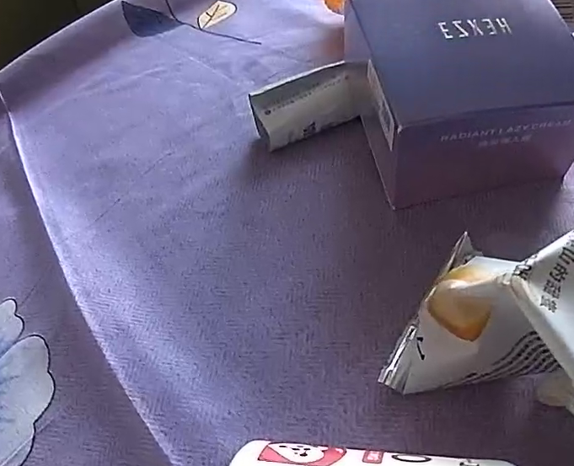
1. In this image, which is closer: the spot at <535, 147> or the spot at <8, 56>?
spot at <535, 147>
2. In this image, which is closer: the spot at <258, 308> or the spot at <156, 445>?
spot at <156, 445>
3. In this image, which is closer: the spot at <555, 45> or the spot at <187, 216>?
spot at <555, 45>
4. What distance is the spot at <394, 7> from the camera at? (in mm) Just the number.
174
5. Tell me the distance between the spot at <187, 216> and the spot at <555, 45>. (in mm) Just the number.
156
